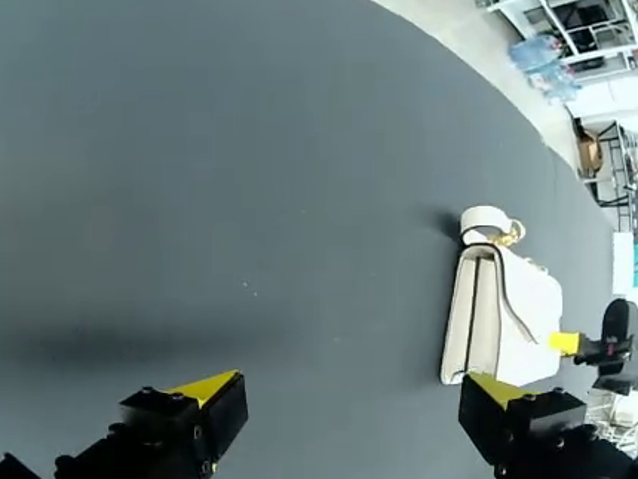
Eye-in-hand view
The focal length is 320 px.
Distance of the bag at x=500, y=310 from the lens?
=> Roughly 9.5 inches.
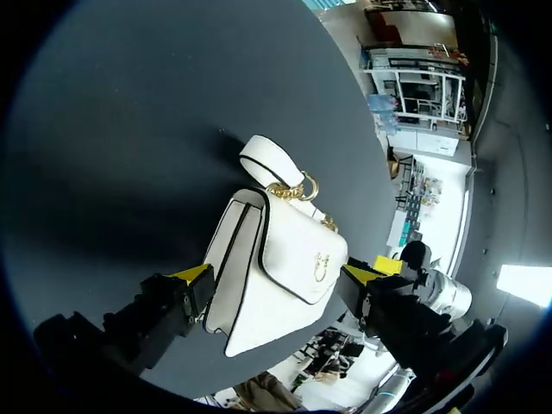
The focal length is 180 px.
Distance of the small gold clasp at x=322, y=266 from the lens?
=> Roughly 7.8 inches.
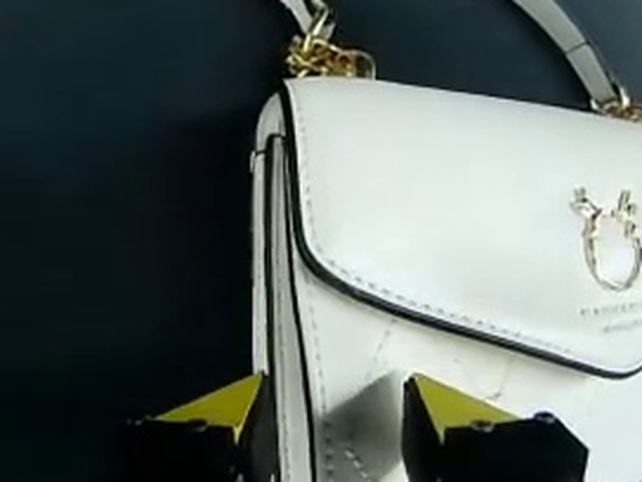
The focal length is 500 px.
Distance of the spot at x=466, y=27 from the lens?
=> Roughly 8.1 inches.
